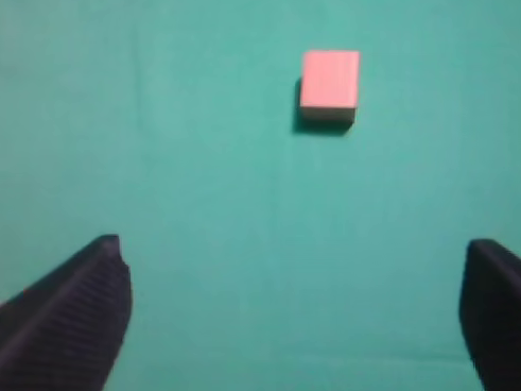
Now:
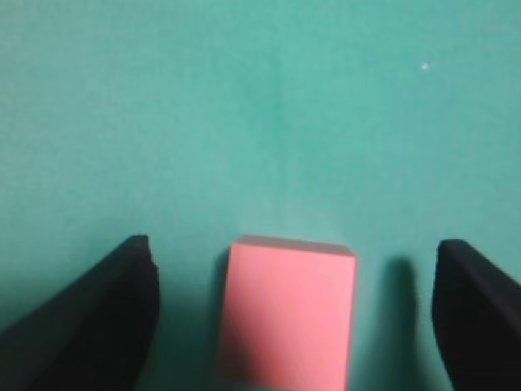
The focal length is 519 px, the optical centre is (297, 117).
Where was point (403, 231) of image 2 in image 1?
[391, 54]
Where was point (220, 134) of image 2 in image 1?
[299, 18]
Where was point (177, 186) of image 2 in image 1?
[280, 43]
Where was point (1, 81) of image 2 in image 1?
[193, 3]
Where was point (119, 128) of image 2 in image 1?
[250, 19]
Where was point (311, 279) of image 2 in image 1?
[345, 53]
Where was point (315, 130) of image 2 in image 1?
[345, 12]
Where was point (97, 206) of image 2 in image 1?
[243, 55]
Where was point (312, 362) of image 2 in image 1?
[348, 85]
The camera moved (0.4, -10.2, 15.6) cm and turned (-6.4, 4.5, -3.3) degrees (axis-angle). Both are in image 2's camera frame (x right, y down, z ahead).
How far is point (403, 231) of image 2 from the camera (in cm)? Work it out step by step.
Same point in image 1: (391, 54)
Lens distortion: small
With the camera's turn undone = (391, 54) rotated by (6.4, -4.5, 3.3) degrees = (356, 0)
Parallax in y = 0 - 231 = -231 px
Pixels from centre = 0 - 117 = -117 px
Depth = (focal length × move down - pixels from centre × move ahead) / parallax = (519 × (-10.2) - (-117) × 15.6) / (-231) = (-5293.8 - (-1825.2)) / (-231) = -3468.6 / (-231) = 15.0 cm
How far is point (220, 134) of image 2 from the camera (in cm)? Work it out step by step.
Same point in image 1: (299, 18)
Lens distortion: small
With the camera's turn undone = (299, 18) rotated by (6.4, -4.5, 3.3) degrees = (265, -45)
Parallax in y = -45 - 134 = -179 px
Pixels from centre = -45 - 117 = -162 px
Depth = (focal length × move down - pixels from centre × move ahead) / parallax = (519 × (-10.2) - (-162) × 15.6) / (-179) = (-5293.8 - (-2527.2)) / (-179) = -2766.6 / (-179) = 15.5 cm
